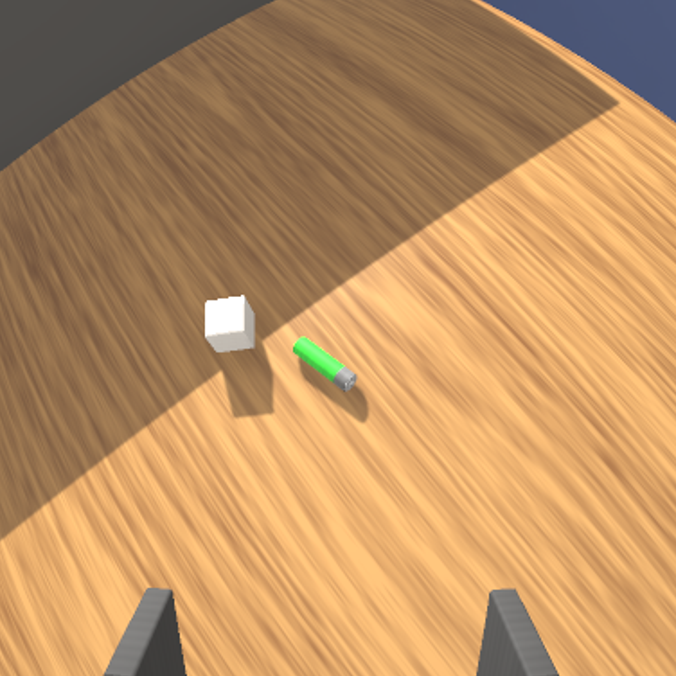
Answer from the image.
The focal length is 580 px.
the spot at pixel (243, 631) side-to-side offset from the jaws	6 cm left
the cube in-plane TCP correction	7 cm left / 3 cm up
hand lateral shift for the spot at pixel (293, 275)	3 cm left
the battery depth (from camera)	40 cm
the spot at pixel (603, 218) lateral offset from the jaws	23 cm right
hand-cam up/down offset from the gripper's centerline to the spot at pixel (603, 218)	11 cm up
